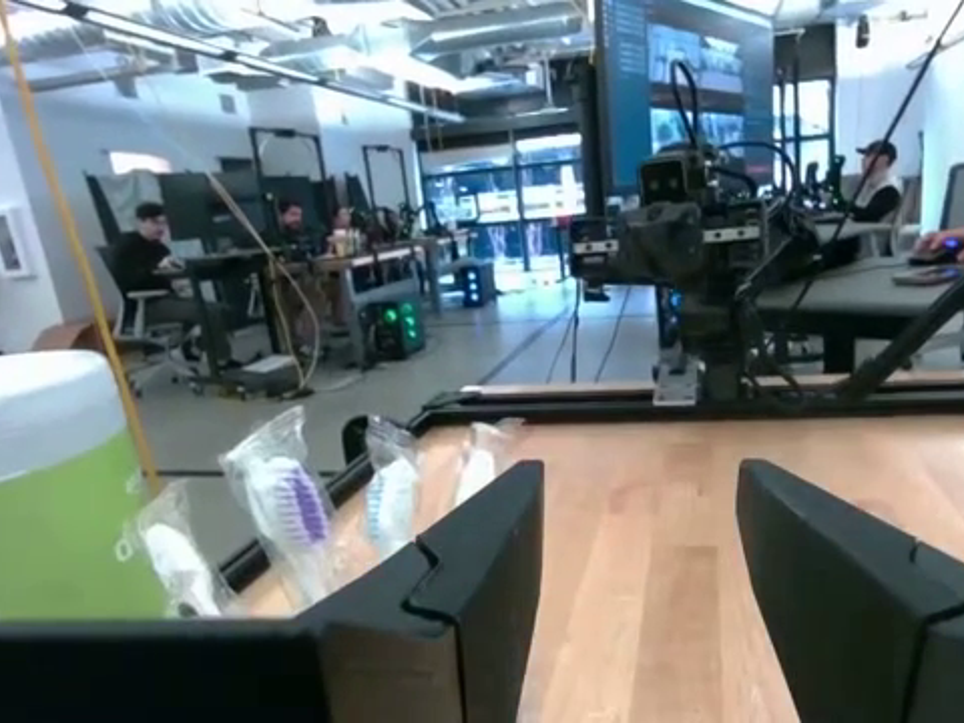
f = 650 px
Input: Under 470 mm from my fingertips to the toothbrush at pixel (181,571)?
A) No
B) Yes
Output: B) Yes
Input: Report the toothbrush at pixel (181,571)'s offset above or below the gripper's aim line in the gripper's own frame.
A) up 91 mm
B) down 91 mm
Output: B) down 91 mm
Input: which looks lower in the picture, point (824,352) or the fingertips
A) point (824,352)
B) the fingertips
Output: B) the fingertips
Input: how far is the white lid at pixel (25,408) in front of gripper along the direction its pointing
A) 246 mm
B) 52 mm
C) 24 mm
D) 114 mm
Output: D) 114 mm
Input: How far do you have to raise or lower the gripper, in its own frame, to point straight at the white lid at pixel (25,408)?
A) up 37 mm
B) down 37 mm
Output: B) down 37 mm
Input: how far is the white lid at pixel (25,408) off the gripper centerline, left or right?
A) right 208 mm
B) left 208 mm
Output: B) left 208 mm
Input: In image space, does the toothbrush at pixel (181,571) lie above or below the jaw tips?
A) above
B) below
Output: B) below
